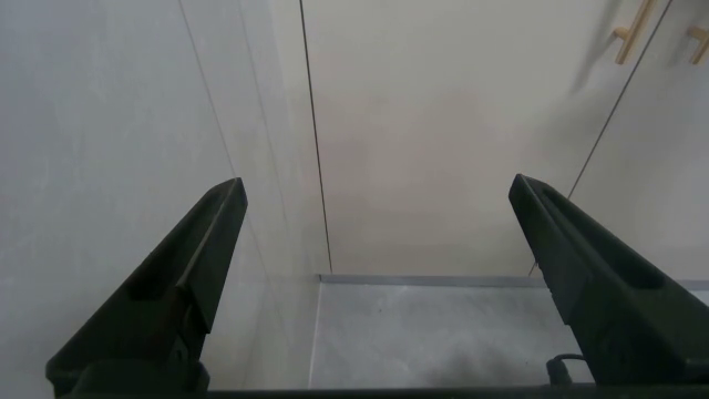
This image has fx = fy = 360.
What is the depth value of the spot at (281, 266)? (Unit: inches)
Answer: The spot at (281, 266) sits about 18.4 inches away.
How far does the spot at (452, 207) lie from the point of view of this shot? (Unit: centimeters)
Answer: It's about 60.4 centimeters away.
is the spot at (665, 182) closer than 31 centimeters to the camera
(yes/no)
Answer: No
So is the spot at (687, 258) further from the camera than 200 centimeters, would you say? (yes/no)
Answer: No
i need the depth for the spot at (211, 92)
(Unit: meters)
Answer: The camera is 0.235 meters from the spot at (211, 92).
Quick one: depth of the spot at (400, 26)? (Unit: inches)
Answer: I'd estimate 15.8 inches.
